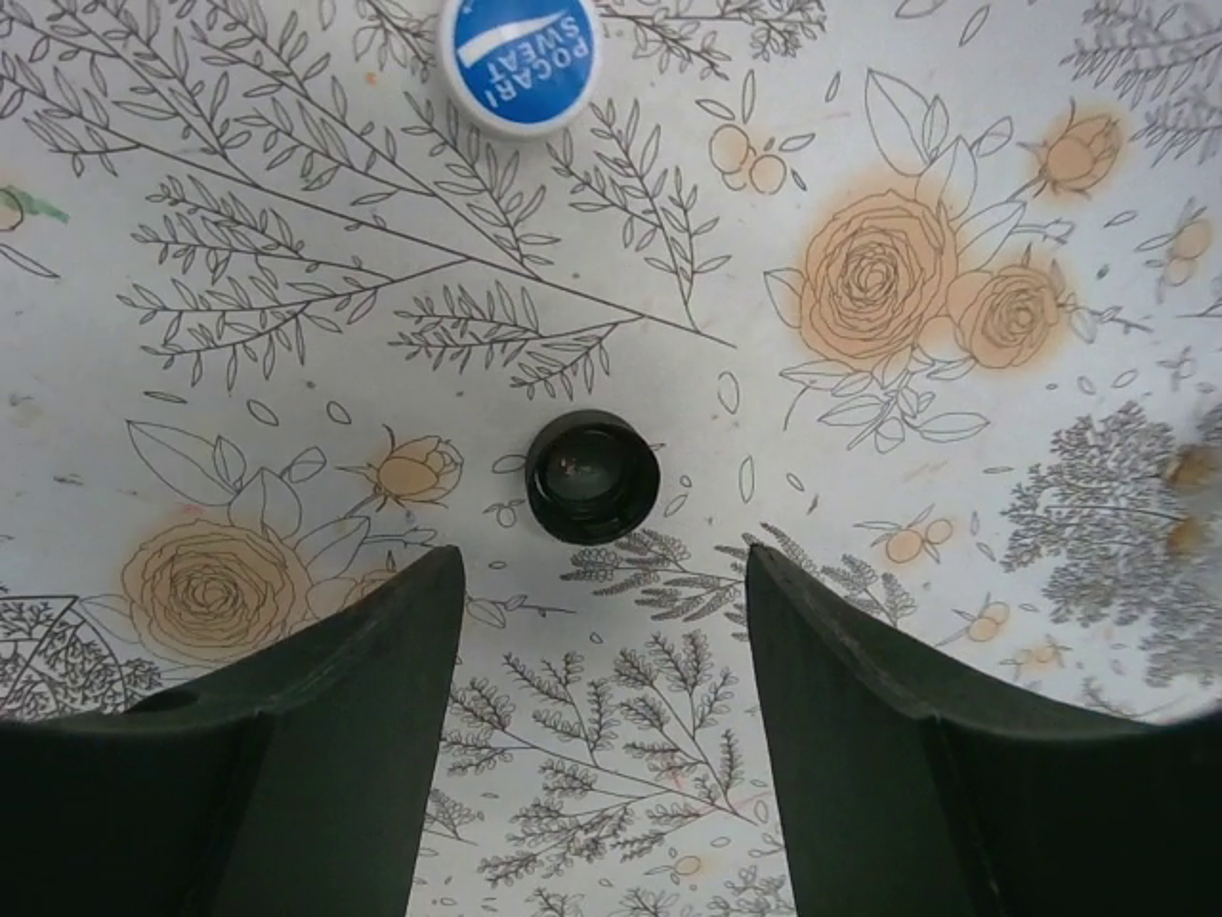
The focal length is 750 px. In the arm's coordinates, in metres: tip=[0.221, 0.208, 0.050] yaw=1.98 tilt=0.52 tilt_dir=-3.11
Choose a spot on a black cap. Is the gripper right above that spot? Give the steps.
Black cap: pixel (592, 469)
Where the gripper would land: (579, 500)
Gap right in the image ≈ 0.004 m
Gap up in the image ≈ 0.006 m
Image right, in the arm's axes = (cos(yaw), sin(yaw)) = (cos(1.98), sin(1.98)) = (-0.398, 0.917)
Image up, in the arm's axes = (-sin(yaw), cos(yaw)) = (-0.917, -0.398)
Move = gap right * image right + gap up * image up = 0.004 * (-0.398, 0.917) + 0.006 * (-0.917, -0.398) = (-0.007, 0.001) m
Goal = tip + move = (0.221, 0.208) + (-0.007, 0.001) = (0.214, 0.209) m
Length of the move = sqrt((-0.007)^2 + 0.001^2) = 0.007 m
Lined up (within 0.02 m)? 0.007 < 0.02, so yes
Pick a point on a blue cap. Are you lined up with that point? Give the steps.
Blue cap: pixel (520, 58)
Where the gripper would land: (579, 500)
Gap right in the image ≈ -0.011 m
Gap up in the image ≈ 0.090 m
Image right, in the arm's axes = (cos(yaw), sin(yaw)) = (cos(1.98), sin(1.98)) = (-0.398, 0.917)
Image up, in the arm's axes = (-sin(yaw), cos(yaw)) = (-0.917, -0.398)
Move = gap right * image right + gap up * image up = -0.011 * (-0.398, 0.917) + 0.090 * (-0.917, -0.398) = (-0.078, -0.046) m
Goal = tip + move = (0.221, 0.208) + (-0.078, -0.046) = (0.143, 0.162) m
Length of the move = sqrt((-0.078)^2 + (-0.046)^2) = 0.091 m
Lined up (within 0.02 m)? 0.091 >= 0.02, so no
